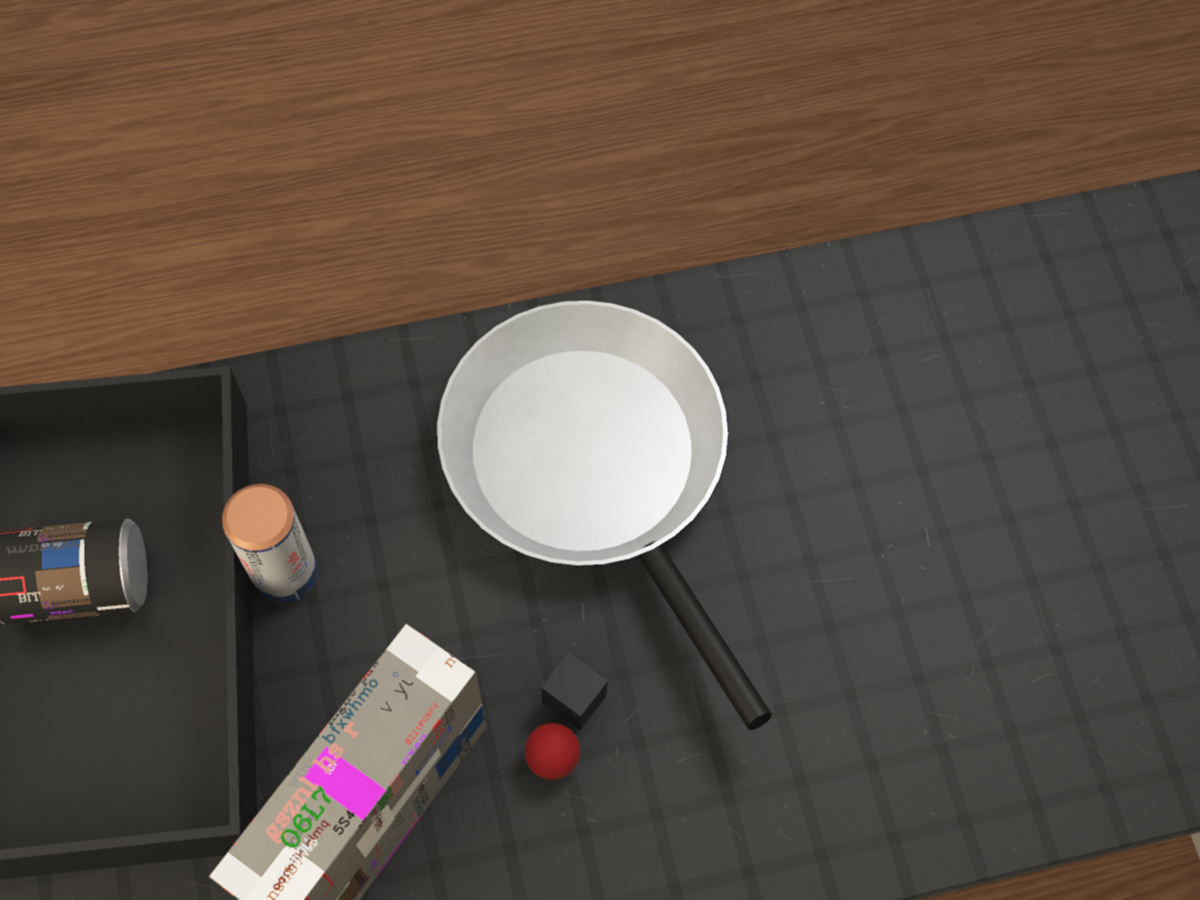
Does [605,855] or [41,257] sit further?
[41,257]

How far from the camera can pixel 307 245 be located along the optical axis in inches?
89.20

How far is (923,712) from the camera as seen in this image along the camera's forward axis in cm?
127.8

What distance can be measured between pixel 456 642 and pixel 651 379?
286 mm

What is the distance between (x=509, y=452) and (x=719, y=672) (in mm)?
274

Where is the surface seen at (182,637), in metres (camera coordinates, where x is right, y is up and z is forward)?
(-0.336, -0.151, 1.289)

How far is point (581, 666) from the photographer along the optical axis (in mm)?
1242

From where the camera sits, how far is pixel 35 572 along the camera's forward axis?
1233 mm

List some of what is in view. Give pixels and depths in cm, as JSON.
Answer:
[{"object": "ball", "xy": [552, 751], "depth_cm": 121.7}]

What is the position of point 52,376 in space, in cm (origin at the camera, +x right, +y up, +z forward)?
(-74.5, 10.0, 217.6)

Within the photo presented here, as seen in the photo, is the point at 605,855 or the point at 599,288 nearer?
the point at 605,855

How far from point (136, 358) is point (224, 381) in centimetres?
94.9

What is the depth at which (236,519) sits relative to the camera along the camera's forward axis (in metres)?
1.191

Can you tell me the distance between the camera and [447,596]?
1310mm

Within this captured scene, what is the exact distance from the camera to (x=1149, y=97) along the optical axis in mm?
2394

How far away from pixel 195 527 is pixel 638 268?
1.061m

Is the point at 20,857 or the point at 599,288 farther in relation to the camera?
the point at 599,288

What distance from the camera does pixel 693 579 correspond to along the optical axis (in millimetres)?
1320
